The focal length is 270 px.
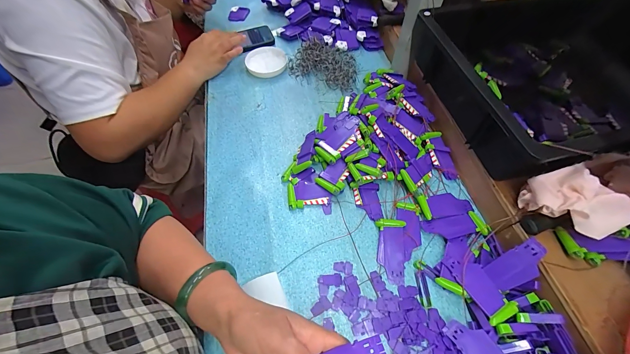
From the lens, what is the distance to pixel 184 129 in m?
0.680

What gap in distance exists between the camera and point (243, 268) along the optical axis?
380 mm

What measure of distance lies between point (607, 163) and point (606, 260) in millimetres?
122

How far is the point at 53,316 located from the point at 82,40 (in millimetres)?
441

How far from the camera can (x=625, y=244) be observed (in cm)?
30.7

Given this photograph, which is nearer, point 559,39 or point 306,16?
point 559,39

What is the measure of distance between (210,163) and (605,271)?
1.872ft

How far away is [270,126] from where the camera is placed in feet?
1.705

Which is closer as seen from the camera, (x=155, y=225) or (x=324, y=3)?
(x=155, y=225)

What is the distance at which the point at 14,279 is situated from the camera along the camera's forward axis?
0.557ft

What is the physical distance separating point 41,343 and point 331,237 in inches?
11.97

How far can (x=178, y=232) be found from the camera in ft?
1.131

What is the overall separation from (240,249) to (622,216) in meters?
0.466

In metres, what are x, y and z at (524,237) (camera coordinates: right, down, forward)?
(0.270, 0.078, 0.345)

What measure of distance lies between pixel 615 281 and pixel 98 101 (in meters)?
0.768

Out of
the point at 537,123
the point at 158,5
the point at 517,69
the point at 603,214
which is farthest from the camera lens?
the point at 158,5

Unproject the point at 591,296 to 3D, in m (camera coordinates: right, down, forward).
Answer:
(0.314, 0.136, 0.303)

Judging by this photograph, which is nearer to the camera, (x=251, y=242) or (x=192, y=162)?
(x=251, y=242)

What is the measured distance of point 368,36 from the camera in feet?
2.045

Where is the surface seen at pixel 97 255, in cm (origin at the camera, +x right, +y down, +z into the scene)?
(-18.3, 6.6, 22.4)

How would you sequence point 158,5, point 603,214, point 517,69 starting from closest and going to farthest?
point 603,214, point 517,69, point 158,5

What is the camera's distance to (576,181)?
31.1 centimetres

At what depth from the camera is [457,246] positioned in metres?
0.375
